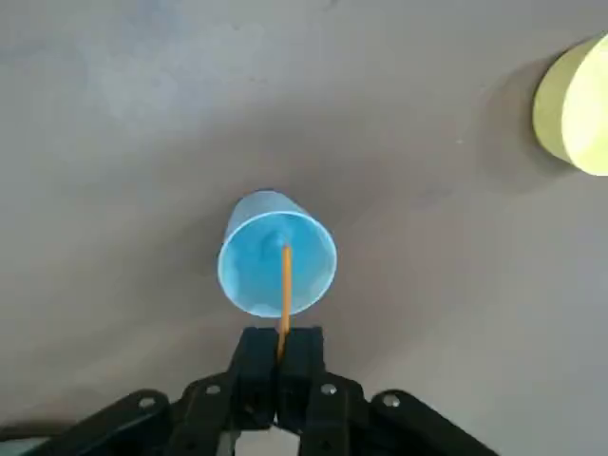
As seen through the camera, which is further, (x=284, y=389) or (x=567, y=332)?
(x=567, y=332)

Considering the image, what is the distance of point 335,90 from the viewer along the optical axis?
0.932ft

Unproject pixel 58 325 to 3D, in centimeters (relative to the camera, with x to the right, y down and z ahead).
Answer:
(-20.4, 7.7, 29.9)

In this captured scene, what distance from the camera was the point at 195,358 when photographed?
0.337m

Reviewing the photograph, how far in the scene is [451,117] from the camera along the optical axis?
0.312 meters

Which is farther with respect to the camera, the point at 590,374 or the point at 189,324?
the point at 590,374

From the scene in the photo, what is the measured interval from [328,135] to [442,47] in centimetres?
11.5

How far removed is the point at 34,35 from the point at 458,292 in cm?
40.6

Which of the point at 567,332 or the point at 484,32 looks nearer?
the point at 484,32

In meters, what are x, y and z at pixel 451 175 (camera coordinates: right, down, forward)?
(0.131, -0.051, 0.330)

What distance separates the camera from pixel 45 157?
0.841ft

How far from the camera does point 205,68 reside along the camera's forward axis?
0.260 metres

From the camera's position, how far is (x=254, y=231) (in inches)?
11.82

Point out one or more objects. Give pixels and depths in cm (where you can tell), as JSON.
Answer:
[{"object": "upright light-blue plastic cup", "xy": [249, 271], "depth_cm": 27.8}, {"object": "slim orange-tan brush", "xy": [286, 290]}]

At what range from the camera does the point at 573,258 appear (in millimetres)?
397

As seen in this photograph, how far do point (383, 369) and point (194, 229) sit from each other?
0.247 meters

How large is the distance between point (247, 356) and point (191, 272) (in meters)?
0.205

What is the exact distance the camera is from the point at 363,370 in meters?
0.387
